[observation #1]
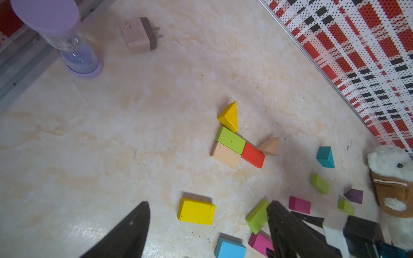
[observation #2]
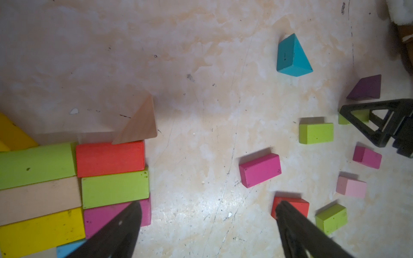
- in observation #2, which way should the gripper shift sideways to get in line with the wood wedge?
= left
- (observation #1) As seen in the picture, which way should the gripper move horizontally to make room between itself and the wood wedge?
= left
